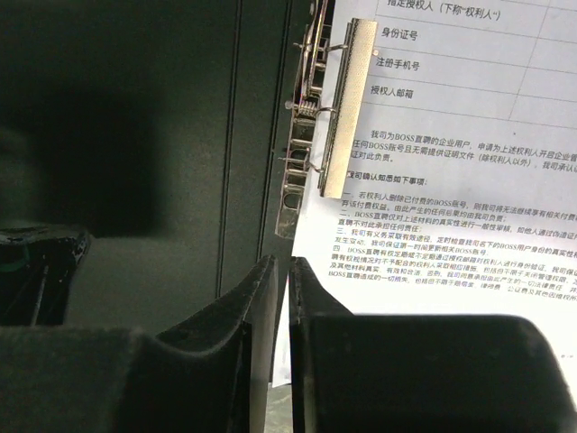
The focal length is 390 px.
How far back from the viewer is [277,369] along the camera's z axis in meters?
0.235

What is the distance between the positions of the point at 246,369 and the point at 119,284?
0.541ft

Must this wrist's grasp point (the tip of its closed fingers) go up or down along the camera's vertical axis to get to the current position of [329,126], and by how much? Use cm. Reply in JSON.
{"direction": "up", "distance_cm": 5.7}

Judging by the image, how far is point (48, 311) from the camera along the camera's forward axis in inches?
6.44

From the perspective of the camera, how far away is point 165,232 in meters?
0.203

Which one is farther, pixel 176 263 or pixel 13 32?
pixel 176 263

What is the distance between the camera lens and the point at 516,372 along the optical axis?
31mm

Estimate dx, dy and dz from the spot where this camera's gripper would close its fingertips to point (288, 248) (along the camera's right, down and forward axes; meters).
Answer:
(0.002, -0.001, 0.056)

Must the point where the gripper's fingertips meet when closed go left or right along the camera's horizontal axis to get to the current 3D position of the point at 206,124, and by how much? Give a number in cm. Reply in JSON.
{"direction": "left", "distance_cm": 3.5}

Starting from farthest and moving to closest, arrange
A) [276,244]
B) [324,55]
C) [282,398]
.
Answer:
[282,398] → [276,244] → [324,55]

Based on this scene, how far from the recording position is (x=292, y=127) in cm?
17.5

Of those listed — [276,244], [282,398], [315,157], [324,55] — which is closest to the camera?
[324,55]

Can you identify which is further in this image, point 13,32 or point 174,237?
point 174,237

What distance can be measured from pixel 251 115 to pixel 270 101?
11mm

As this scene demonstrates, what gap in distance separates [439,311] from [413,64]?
0.133 meters

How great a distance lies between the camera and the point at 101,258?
0.212 m

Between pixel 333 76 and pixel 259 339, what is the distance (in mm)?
112

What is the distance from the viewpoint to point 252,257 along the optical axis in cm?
20.9

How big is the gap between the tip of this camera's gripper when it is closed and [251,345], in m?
0.065

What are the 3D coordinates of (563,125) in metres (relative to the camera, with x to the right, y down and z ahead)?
(0.124, -0.041, 0.172)

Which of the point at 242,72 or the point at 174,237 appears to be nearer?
the point at 242,72

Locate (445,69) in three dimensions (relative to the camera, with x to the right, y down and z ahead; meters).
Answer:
(0.066, -0.062, 0.162)

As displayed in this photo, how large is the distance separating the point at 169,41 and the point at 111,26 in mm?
24

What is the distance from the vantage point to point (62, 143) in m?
0.184

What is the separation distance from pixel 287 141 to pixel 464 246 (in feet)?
0.349

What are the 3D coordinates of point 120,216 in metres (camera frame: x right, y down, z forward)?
(-0.085, 0.000, 0.200)

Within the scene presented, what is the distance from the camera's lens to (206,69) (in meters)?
0.167
